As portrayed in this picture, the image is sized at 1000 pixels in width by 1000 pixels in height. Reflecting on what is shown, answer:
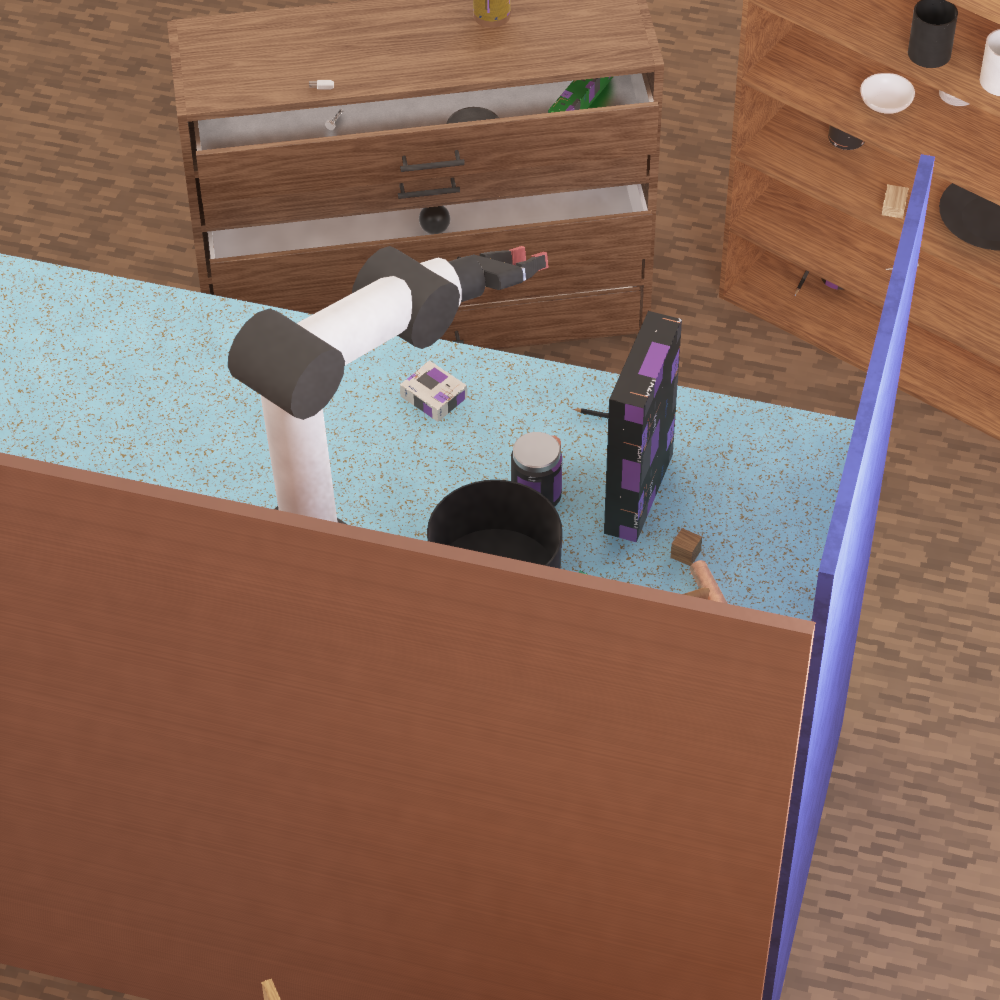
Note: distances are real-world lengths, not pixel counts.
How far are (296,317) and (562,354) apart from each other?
45.97 inches

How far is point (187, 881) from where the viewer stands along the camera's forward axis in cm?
418.0

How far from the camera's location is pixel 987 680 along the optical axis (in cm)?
493.6

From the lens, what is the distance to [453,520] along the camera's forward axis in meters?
4.043

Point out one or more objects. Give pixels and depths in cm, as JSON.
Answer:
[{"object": "jar", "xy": [538, 464], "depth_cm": 403.6}, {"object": "block", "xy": [686, 547], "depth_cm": 403.1}]

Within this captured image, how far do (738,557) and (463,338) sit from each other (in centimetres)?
147.2

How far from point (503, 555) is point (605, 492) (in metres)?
0.186

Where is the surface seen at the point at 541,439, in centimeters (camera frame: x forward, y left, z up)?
(406.7, -6.3, 9.2)

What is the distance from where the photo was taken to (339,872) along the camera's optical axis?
4033 millimetres

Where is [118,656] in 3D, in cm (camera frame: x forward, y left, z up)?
(373.8, 53.1, -21.8)

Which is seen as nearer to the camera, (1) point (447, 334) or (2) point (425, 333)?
(2) point (425, 333)

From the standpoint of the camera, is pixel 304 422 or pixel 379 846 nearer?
pixel 304 422

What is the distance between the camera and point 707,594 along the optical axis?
13.084ft

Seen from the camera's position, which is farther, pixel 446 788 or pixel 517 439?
pixel 517 439

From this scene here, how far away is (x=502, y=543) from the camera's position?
4077 millimetres

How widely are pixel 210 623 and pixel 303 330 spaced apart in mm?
416

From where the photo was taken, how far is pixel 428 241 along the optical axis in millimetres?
5080

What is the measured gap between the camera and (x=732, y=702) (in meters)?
3.435
